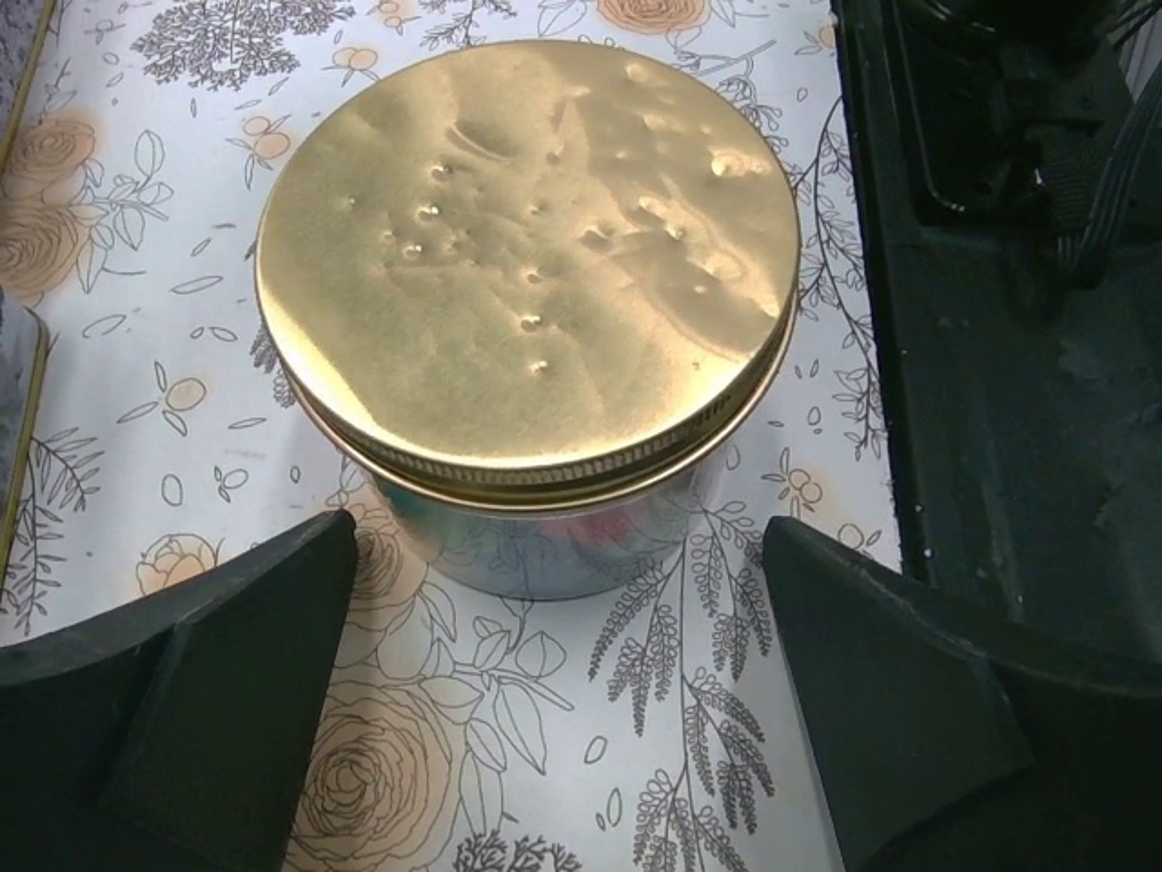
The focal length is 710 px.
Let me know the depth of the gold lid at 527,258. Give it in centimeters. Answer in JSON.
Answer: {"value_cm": 10.3}
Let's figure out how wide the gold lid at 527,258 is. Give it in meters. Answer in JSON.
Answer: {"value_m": 0.078}
